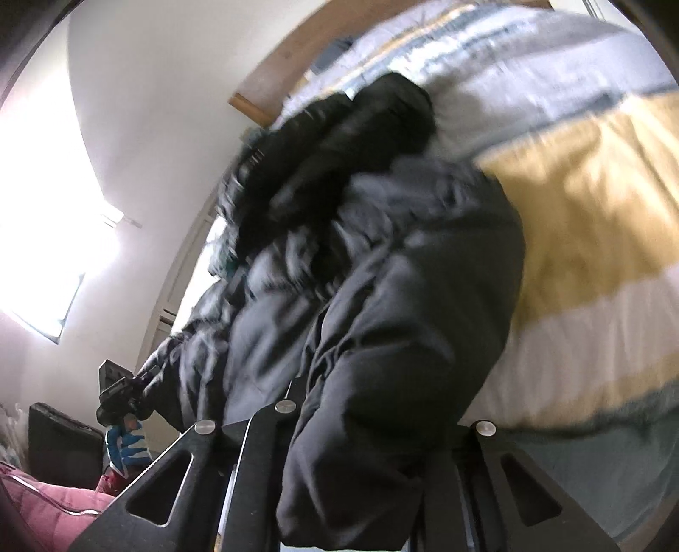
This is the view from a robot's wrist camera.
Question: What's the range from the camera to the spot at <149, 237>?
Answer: Depth: 1318 mm.

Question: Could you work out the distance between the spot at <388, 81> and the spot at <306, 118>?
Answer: Just about 148 mm.

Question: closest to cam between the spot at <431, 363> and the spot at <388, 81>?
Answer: The spot at <431, 363> is the nearer one.

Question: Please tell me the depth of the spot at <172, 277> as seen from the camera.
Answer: Somewhere near 1406 mm.

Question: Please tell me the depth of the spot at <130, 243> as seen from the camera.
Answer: It's 1204 mm away.

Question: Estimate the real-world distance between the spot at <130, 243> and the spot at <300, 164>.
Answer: Close to 1606 mm.

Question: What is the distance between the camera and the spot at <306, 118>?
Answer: Maybe 287 mm.

